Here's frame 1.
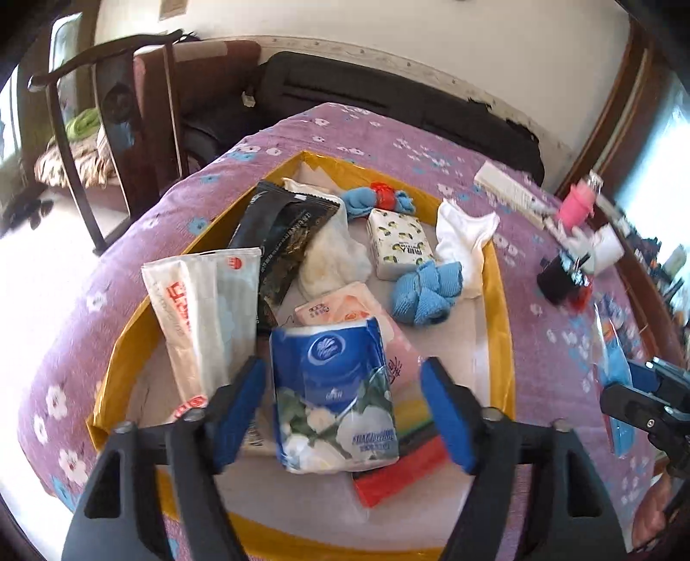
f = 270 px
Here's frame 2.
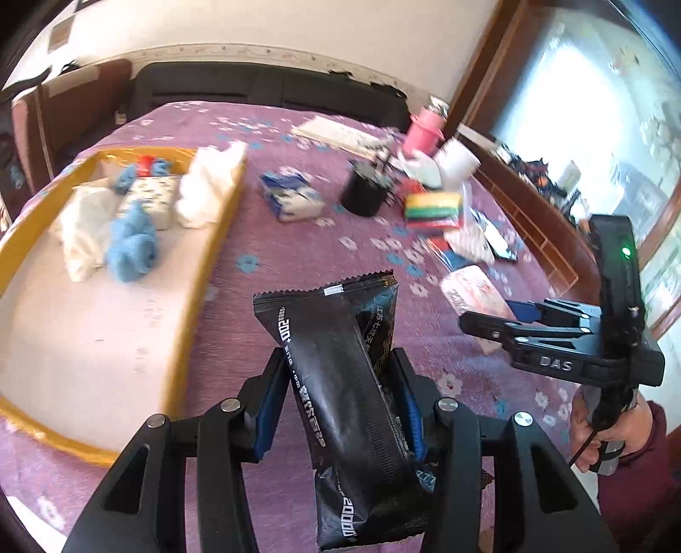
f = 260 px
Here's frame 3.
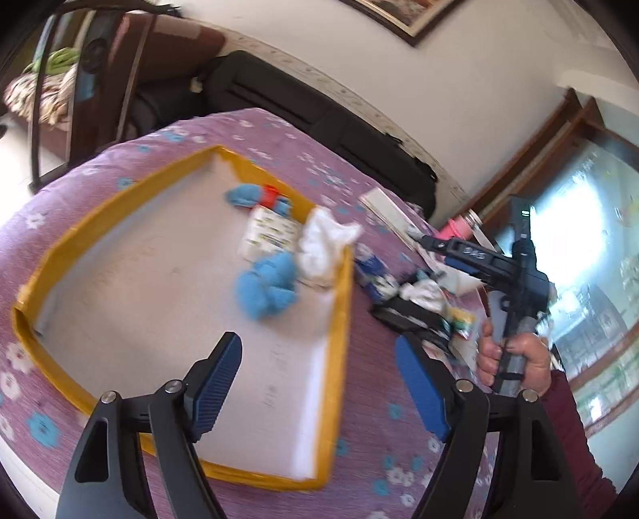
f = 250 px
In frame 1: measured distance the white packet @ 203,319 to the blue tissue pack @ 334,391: 2.7 inches.
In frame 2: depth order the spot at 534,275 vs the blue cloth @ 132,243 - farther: The spot at 534,275.
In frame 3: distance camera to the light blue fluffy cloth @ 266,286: 7.9 inches.
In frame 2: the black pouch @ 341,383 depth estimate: 3.6 inches.
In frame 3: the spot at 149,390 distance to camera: 4.6 inches.
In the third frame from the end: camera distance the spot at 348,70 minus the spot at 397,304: 36.3 inches.
